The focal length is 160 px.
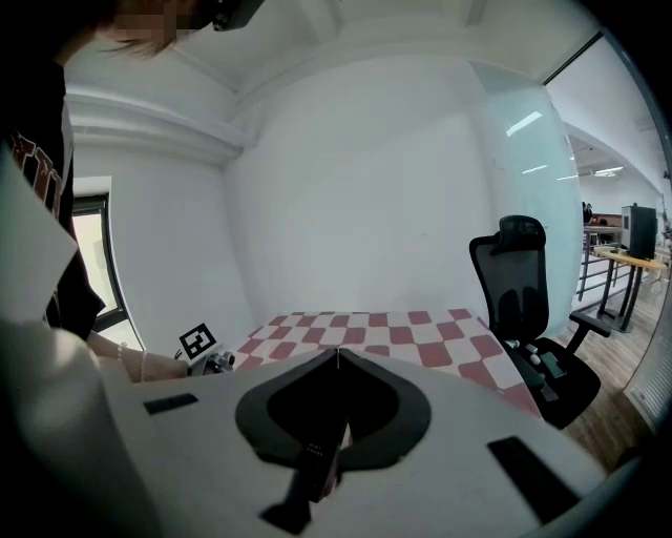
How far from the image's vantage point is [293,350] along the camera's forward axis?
42.9cm

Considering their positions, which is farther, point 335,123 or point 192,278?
point 192,278

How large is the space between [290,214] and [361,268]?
2.212 ft

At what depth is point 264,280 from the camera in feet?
4.575

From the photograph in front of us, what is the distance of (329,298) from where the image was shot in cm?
123.8

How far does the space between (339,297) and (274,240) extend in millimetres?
710

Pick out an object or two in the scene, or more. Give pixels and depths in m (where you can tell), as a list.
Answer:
- black office chair [525, 306]
- checked cloth [368, 326]: 0.497 m

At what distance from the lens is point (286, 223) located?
118.1 centimetres

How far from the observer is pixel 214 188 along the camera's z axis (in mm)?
1205

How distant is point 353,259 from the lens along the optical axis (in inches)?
43.33

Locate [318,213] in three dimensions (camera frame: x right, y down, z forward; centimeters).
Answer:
(-14.6, -40.3, 108.9)

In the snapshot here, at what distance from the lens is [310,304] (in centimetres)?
130.6

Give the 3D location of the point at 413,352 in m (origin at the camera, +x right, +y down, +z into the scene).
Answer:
(0.182, 0.201, 0.346)

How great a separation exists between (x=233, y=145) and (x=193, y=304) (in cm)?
141.2

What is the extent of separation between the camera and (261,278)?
4.591 feet

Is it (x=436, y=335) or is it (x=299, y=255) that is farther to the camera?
(x=299, y=255)

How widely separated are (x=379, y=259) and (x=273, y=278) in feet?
3.024

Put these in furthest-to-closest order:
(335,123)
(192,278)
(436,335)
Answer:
(192,278), (335,123), (436,335)
